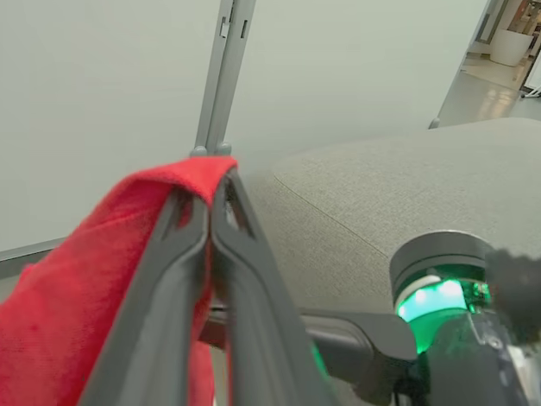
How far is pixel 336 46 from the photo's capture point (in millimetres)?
986

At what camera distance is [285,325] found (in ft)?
0.224

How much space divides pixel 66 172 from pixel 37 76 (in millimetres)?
178

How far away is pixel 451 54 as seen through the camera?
1.383 meters

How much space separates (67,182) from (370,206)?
0.484 m

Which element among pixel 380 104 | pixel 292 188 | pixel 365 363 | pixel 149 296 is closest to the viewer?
pixel 149 296

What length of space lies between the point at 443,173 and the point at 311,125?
0.455 m

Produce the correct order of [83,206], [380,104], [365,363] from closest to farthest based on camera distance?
1. [365,363]
2. [83,206]
3. [380,104]

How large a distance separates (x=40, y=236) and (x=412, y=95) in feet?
3.712

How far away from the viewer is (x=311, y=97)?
1021mm

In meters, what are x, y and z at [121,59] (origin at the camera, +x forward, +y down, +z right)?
(0.630, -0.230, -0.236)

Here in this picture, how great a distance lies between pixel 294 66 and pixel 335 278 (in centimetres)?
55.1

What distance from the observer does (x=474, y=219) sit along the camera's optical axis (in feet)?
1.893

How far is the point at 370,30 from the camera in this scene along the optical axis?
1.040 metres

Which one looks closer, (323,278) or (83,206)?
(323,278)

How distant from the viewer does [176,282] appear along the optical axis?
74 mm

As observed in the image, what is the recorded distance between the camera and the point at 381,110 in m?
1.271

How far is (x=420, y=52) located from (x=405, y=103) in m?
0.160

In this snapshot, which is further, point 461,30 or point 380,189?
point 461,30

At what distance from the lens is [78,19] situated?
0.550m

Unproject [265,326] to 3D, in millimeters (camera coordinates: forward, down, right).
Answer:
(68, 19, -1)

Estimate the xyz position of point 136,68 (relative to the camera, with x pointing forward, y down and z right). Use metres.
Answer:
(0.659, -0.222, -0.219)

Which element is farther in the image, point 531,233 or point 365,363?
point 531,233
